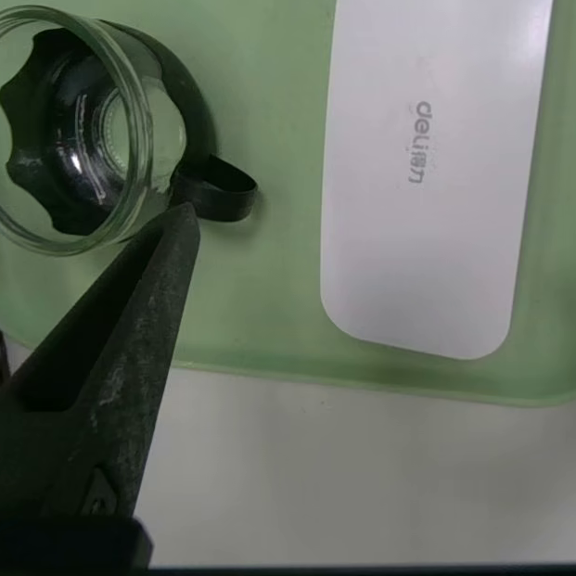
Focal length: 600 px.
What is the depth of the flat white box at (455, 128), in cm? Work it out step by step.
Actual size: about 6.1 cm
Edges: (326, 114), (535, 137)
Size in pixels = sqrt((535 - 326)^2 + (137 - 114)^2) = 210 px
Depth = focal length * actual size / size in pixels = 600 * 6.1 / 210 = 17.4 cm
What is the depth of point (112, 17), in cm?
22.6
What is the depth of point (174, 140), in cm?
19.1
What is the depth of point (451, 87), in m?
0.17
